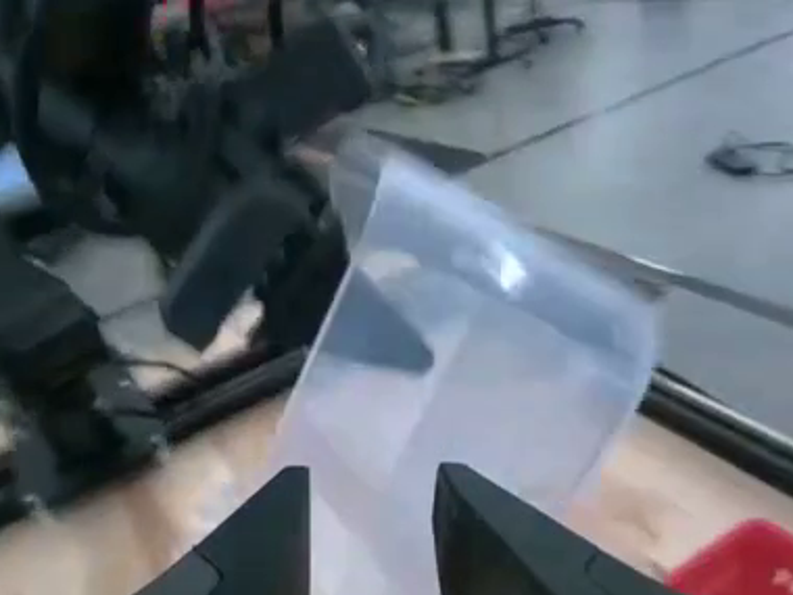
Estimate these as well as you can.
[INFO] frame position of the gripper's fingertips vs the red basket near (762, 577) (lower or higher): higher
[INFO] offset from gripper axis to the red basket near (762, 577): right: 206 mm, then down: 145 mm
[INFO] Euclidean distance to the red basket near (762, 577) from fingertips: 308 mm
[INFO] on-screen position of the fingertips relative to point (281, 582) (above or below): above
